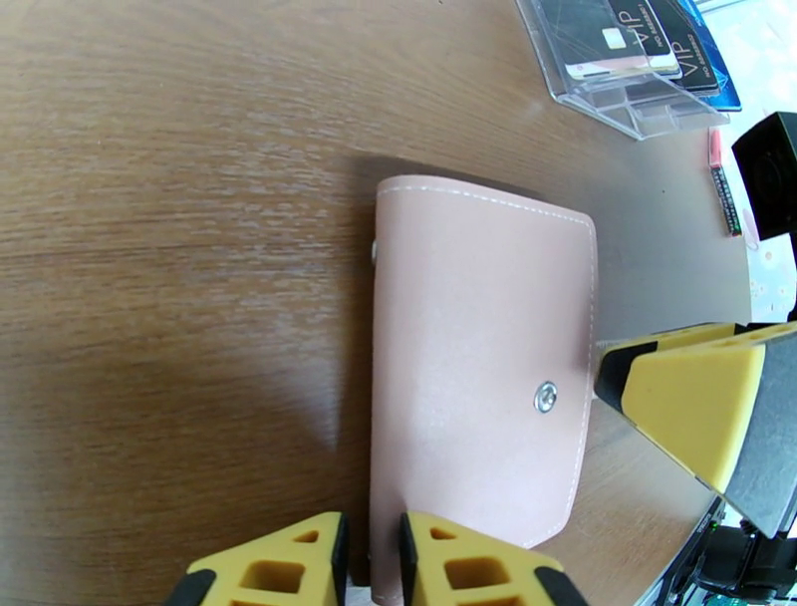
**Question:** For 'the gripper does not have the credit cards at pixel (653, 29) on its ___ side' to be inaccurate in the camera view, which word goes in the blank, right or left?
A: right
B: left
**Answer:** A

**Question:** Turning the image 90 degrees counterclockwise, in which half would the credit cards at pixel (653, 29) land, bottom or top?
A: top
B: bottom
**Answer:** A

